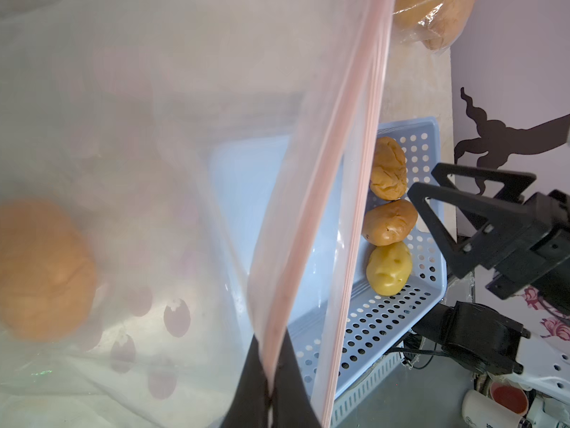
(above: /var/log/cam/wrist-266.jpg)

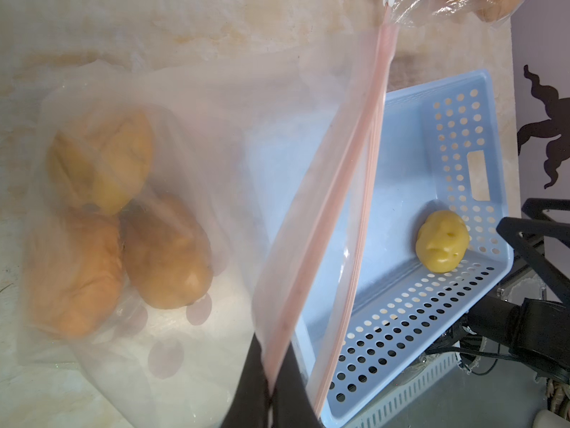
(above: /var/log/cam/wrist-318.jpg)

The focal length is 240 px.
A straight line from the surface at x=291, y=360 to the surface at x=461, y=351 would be 48 cm long.
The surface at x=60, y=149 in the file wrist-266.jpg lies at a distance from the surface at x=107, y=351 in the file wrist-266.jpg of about 16 cm.
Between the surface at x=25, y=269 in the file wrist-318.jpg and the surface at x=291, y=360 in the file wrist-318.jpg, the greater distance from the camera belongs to the surface at x=25, y=269 in the file wrist-318.jpg.
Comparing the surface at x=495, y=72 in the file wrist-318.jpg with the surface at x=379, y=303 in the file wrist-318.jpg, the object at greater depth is the surface at x=495, y=72 in the file wrist-318.jpg.
